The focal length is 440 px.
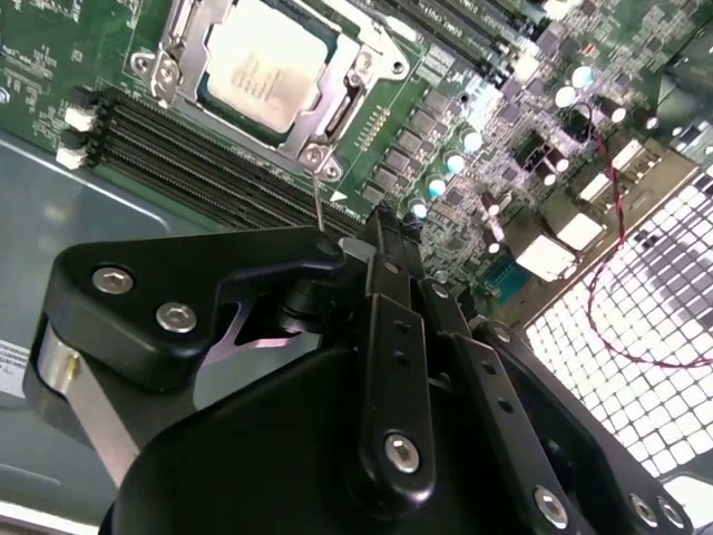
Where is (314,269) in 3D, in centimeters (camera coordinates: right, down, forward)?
(-0.9, 0.1, 10.5)

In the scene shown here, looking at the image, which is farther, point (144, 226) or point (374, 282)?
point (144, 226)

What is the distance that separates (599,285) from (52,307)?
195 millimetres

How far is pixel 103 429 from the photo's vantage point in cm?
6.9

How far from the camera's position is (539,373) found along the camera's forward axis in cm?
10.6

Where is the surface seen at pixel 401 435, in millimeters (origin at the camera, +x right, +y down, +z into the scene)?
(7, 25, 66)

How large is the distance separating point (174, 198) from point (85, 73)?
0.065 m

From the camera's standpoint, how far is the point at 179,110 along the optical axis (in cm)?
19.6

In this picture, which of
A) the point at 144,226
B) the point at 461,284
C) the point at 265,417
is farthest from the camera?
the point at 461,284

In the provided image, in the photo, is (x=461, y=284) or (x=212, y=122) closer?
(x=212, y=122)

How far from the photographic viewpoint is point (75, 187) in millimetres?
209

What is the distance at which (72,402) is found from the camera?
0.075 metres

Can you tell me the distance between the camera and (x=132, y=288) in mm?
74

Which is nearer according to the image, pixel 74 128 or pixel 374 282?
pixel 374 282

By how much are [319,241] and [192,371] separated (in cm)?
5.1

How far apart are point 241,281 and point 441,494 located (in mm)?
54

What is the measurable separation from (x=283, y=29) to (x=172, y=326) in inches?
5.66

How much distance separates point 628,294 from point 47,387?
19.0 centimetres

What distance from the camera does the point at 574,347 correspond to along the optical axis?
187mm

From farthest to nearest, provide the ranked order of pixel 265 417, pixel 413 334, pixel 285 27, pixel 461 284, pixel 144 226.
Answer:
1. pixel 461 284
2. pixel 144 226
3. pixel 285 27
4. pixel 413 334
5. pixel 265 417

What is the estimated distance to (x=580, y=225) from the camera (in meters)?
0.195

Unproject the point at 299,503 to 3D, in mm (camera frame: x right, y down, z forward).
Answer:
(-7, 31, 57)

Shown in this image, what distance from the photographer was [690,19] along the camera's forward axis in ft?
0.566
